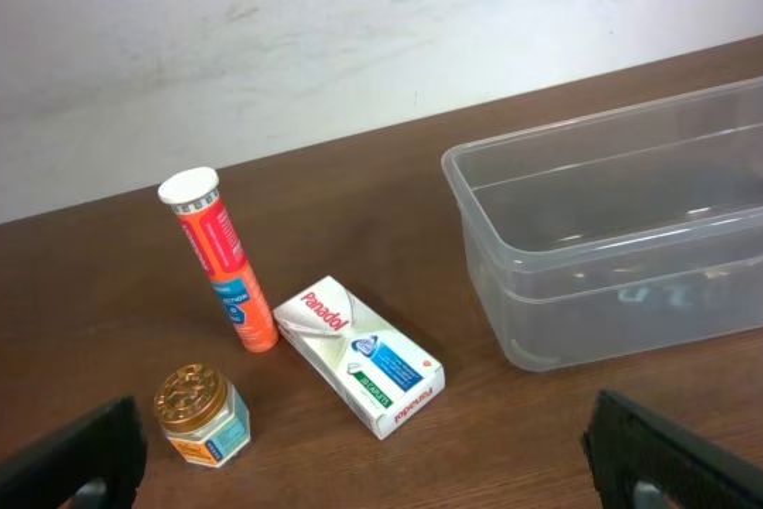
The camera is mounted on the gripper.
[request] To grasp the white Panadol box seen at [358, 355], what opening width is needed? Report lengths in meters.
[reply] 0.052 meters
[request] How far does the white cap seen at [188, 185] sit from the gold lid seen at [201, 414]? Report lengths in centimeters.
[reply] 12.5 centimeters
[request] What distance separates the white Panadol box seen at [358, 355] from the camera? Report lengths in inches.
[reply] 11.0 inches
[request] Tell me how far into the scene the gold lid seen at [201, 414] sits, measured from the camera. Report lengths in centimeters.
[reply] 24.2 centimeters
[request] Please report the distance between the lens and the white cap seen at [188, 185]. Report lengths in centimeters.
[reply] 25.8 centimeters
